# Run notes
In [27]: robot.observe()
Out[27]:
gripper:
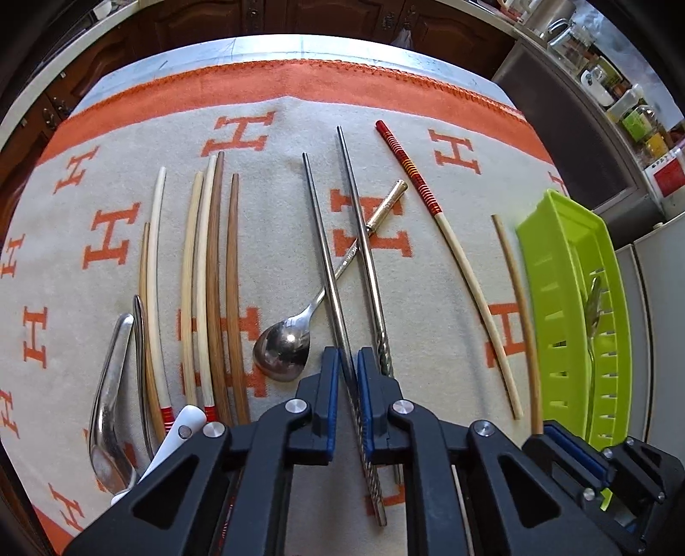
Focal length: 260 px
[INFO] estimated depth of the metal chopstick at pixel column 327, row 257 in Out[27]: 13.9 cm.
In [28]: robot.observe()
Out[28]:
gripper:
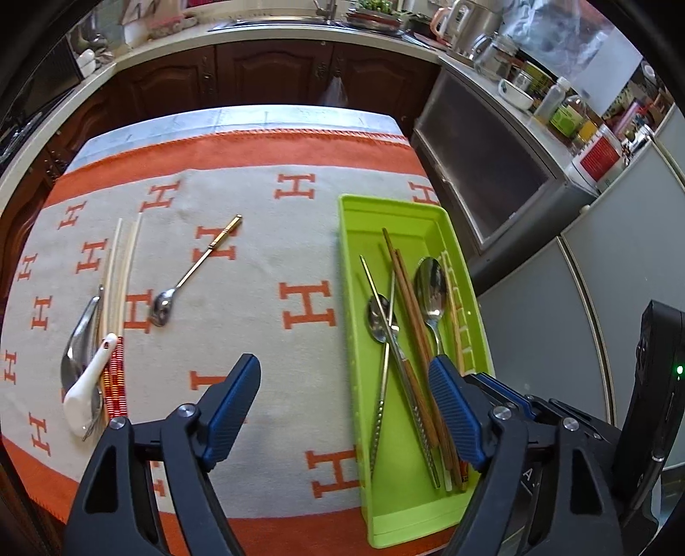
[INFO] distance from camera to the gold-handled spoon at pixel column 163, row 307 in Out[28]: 20.1 cm.
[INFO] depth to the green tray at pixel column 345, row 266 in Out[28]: 20.4 cm.
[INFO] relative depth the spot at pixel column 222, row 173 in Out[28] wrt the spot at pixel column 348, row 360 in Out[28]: 6.5 cm.
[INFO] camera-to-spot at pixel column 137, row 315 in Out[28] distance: 19.5 cm.
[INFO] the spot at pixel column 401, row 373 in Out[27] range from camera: 13.1 cm.
